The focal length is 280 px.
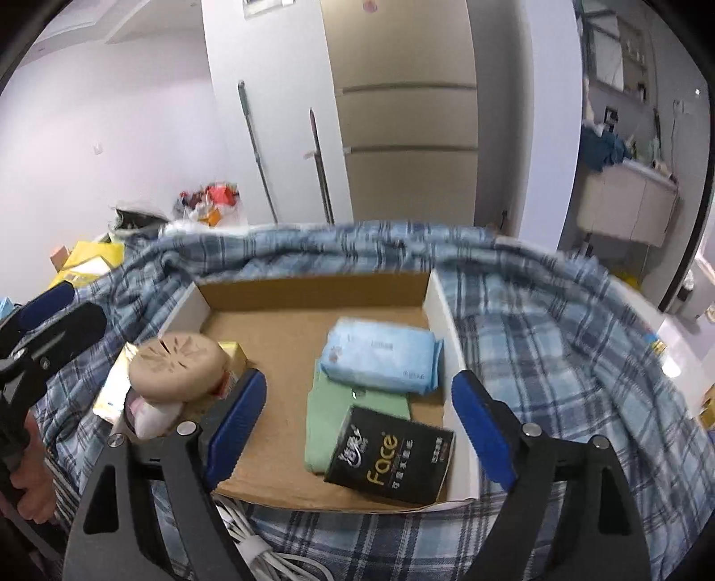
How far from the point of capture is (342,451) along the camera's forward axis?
0.132 meters

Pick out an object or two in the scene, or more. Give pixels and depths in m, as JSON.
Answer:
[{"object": "green cloth", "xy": [331, 416], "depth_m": 0.176}, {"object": "shallow cardboard box", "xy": [313, 291], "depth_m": 0.253}, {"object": "tan round cushion", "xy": [177, 367], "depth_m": 0.153}, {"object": "light blue wipes pack", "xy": [382, 355], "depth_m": 0.182}, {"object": "plaid cloth", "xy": [559, 358], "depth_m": 0.187}]

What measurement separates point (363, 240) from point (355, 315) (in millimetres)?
127

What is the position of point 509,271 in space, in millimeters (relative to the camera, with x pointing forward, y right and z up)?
(261, 164, 29)

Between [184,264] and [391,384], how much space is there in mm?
327

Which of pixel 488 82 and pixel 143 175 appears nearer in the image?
pixel 488 82

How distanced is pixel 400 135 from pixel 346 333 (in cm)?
95.6

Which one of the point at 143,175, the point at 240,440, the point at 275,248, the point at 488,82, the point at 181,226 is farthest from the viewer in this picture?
the point at 143,175

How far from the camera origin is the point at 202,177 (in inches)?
104.55

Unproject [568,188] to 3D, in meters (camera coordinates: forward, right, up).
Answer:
(0.881, 0.948, 0.492)

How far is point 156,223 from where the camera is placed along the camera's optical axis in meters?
0.466

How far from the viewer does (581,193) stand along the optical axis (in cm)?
91.3

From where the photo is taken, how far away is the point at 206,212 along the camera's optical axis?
2383 mm

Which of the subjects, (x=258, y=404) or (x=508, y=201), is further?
(x=508, y=201)

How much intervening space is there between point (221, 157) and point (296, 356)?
3.510 metres

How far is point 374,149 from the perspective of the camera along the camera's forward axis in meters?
0.953

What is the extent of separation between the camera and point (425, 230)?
36.1 centimetres

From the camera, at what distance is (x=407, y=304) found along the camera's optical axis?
9.97 inches
